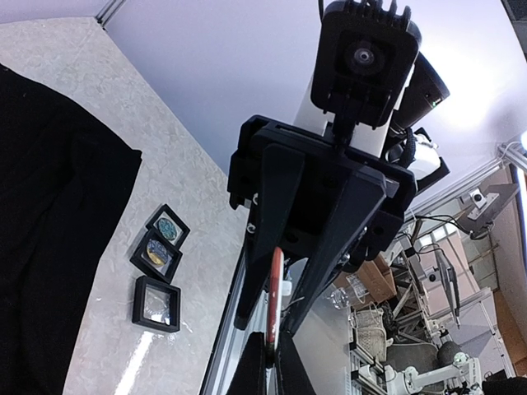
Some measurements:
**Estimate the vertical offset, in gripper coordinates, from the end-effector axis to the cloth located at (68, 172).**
2.9 centimetres down

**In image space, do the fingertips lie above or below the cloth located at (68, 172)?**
Below

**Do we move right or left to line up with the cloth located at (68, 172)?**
Left

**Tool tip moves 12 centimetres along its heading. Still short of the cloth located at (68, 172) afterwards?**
Yes

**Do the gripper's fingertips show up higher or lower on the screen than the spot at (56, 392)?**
Higher

